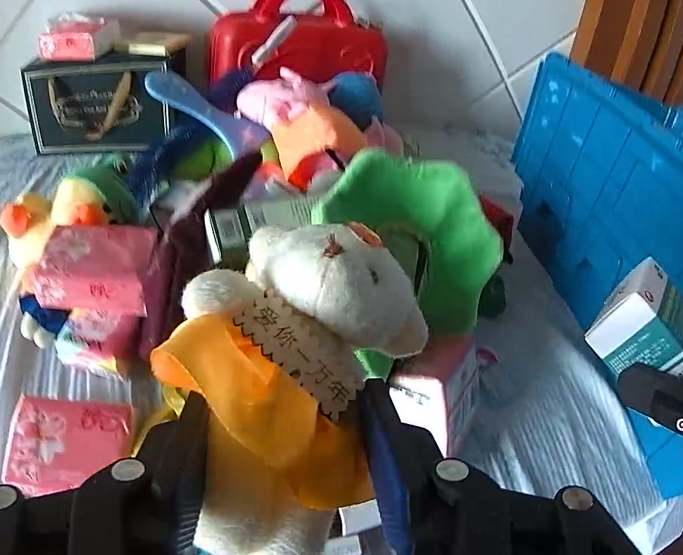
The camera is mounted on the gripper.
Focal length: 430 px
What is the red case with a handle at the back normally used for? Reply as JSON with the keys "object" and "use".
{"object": "red case with a handle", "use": "storing and carrying belongings"}
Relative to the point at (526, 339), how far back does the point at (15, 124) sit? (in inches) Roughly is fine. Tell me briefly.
6 in farther.
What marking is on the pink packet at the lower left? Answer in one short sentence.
It has a pale flower printed on it.
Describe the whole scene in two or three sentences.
A black gripper is at a pale plush toy draped in orange fabric, in front of a cluttered pile of soft toys, pink packets and boxes on a light cloth-covered surface. A red case and a dark box stand at the back against a tiled wall. A blue plastic crate is on the right.
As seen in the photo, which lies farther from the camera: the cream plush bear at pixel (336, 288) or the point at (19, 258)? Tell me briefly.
The point at (19, 258) is deeper.
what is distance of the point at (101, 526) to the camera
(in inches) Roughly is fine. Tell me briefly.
2 in.
